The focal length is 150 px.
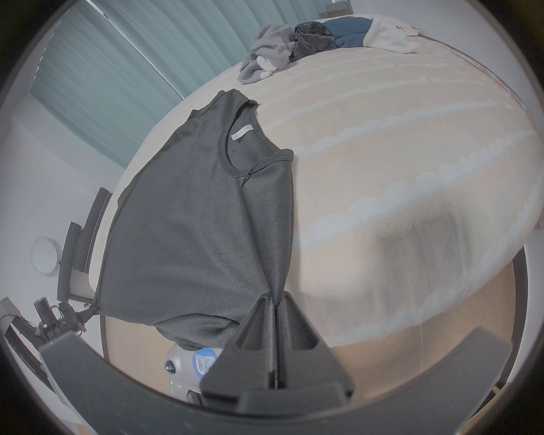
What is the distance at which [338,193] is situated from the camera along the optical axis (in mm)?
101

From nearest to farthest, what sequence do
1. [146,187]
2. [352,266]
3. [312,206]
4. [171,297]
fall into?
[352,266] → [312,206] → [171,297] → [146,187]

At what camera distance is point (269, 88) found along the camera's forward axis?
0.233 m

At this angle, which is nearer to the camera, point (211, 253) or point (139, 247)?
point (211, 253)

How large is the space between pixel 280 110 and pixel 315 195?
15.4 centimetres

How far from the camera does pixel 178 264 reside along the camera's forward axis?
0.453 feet

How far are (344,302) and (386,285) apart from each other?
2.8cm

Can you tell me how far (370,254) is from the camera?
78 millimetres

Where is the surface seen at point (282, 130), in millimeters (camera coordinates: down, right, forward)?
(-104, 12, 159)

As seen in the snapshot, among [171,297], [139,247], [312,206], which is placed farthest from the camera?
[139,247]

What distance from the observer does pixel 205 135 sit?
0.214m

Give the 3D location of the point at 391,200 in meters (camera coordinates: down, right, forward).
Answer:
(-0.012, 0.081, 0.082)

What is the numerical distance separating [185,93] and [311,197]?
188.5 cm

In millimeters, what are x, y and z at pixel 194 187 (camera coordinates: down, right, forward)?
(-39, -101, 176)

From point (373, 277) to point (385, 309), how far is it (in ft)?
0.075

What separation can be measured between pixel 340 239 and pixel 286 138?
0.402ft

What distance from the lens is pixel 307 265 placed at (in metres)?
0.093

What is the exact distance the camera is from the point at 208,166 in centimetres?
17.7

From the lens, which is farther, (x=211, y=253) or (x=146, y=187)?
(x=146, y=187)

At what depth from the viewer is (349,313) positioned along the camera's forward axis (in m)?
0.074

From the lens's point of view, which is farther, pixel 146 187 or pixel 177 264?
pixel 146 187

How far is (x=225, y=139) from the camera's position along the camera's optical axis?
0.594 feet

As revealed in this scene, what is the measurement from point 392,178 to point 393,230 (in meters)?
0.040
